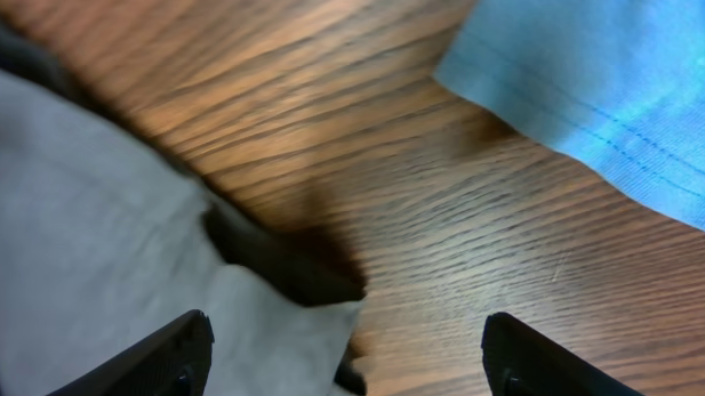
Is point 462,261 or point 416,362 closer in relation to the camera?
point 462,261

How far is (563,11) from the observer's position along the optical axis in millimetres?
104

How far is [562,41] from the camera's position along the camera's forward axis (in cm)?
10.7

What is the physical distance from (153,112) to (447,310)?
148mm

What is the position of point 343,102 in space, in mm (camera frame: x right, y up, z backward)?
(-3, 34, -130)

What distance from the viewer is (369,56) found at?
12.2 cm

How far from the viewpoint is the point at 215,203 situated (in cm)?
16.0

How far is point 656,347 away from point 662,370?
12mm

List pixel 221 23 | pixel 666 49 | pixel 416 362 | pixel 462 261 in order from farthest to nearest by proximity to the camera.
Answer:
pixel 416 362 > pixel 462 261 > pixel 221 23 > pixel 666 49

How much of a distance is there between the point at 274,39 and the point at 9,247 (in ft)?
0.656

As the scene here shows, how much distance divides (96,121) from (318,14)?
0.107 meters

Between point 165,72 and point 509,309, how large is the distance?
16.6 centimetres

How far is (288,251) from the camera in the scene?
0.164 m

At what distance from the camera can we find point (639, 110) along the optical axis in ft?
0.361

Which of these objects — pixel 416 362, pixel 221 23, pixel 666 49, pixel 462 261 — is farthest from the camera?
pixel 416 362

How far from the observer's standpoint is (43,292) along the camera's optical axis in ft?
0.703

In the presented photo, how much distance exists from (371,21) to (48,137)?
155mm

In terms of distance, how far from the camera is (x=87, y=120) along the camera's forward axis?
15.5cm

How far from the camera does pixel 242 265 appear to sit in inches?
6.78

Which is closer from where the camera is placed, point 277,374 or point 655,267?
point 655,267

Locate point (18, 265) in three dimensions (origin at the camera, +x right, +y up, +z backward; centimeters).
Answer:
(-19.2, -3.9, -20.8)

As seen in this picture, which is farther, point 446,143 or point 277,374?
point 277,374

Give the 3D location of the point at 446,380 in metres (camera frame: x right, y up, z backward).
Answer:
(0.045, -0.087, -0.178)
